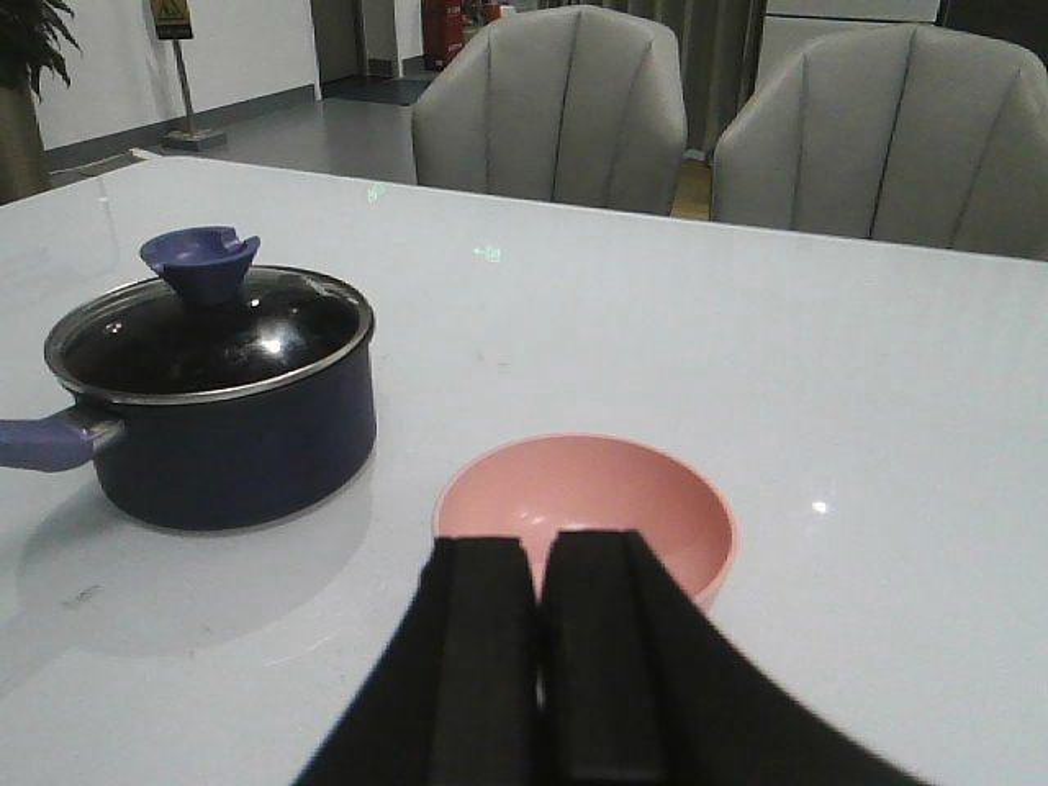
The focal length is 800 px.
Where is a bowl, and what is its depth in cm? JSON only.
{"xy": [547, 483], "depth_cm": 41.5}
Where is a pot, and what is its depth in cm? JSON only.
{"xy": [216, 377], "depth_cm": 40.4}
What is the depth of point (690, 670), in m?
0.081
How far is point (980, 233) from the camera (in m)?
1.134
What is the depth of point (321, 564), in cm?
41.6
